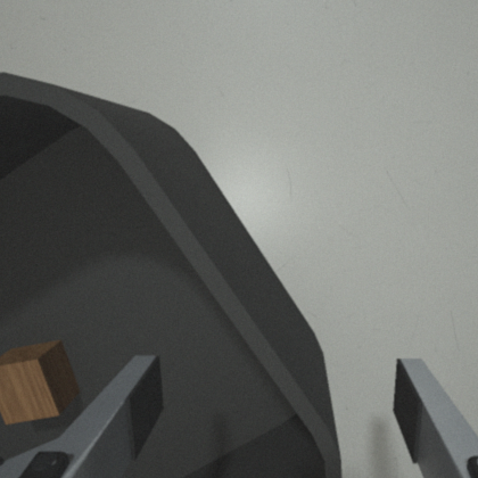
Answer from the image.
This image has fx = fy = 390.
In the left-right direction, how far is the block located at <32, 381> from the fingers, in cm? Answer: Roughly 13.2 centimeters left.
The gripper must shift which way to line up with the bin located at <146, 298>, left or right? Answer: I'm going with left.
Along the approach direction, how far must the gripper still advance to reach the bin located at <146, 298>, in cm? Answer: Around 8.6 centimeters to go.
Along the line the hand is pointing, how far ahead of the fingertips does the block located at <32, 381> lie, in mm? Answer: It's 63 millimeters.
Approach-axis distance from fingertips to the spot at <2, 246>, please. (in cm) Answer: 8.4 centimeters in the pointing direction.
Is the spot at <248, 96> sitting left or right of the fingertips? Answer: I'm going with left.
